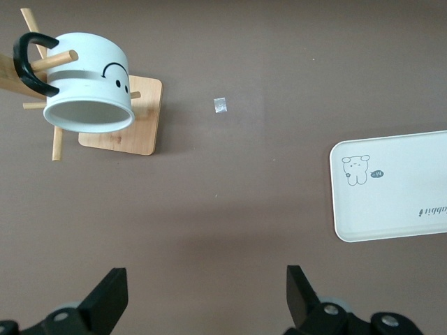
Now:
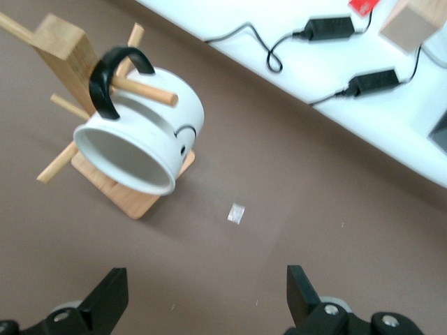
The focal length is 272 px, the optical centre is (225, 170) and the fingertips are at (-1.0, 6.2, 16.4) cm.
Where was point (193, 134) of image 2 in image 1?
[119, 67]
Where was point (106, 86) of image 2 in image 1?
[31, 74]
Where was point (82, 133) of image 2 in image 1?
[49, 115]
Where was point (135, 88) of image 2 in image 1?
[48, 64]
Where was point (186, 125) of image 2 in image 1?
[107, 64]
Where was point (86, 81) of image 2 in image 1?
[19, 79]
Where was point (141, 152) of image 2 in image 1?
[91, 103]
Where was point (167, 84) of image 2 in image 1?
[71, 44]
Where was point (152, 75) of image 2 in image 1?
[58, 43]
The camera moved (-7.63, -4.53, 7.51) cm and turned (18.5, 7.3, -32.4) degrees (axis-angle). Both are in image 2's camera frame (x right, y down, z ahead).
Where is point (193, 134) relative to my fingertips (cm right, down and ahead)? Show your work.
In image 1: (119, 67)
Lens distortion: small
Corrected for the turn = (119, 67) rotated by (-18.5, -7.3, 32.4) degrees = (137, 106)
Disparity in x = 137 - 193 = -56 px
Pixels from centre = 137 - 225 = -88 px
Depth = (focal length · move right - pixels from centre · move ahead) / disparity = (272 · (-7.63) - (-88) · 7.51) / (-56) = (-2075.36 - (-660.88)) / (-56) = -1414.48 / (-56) = 25.3 cm
Right of the camera = (x - centre x) · depth / focal length = (193 - 225) · 25.3 / 272 = -3.0 cm
Down from the camera = (y - centre y) · depth / focal length = (134 - 170) · 25.3 / 272 = -3.3 cm
Offset = (right, down, depth) - fingertips = (-3.0, -3.3, 25.3) - (-1.0, 6.2, 16.4) = (-2.0, -9.5, 8.9) cm
Between the fingers? no
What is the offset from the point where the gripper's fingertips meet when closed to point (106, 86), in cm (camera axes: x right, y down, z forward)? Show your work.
In image 1: (31, 74)
Lens distortion: small
Corrected for the turn = (31, 74) rotated by (-18.5, -7.3, 32.4) degrees = (61, 64)
Disparity in x = 61 - 106 = -45 px
Pixels from centre = 61 - 225 = -164 px
Depth = (focal length · move right - pixels from centre · move ahead) / disparity = (272 · (-7.63) - (-164) · 7.51) / (-45) = (-2075.36 - (-1231.64)) / (-45) = -843.72 / (-45) = 18.7 cm
Right of the camera = (x - centre x) · depth / focal length = (106 - 225) · 18.7 / 272 = -8.2 cm
Down from the camera = (y - centre y) · depth / focal length = (86 - 170) · 18.7 / 272 = -5.8 cm
Offset = (right, down, depth) - fingertips = (-8.2, -5.8, 18.7) - (-1.0, 6.2, 16.4) = (-7.2, -12.0, 2.3) cm
Between the fingers? no
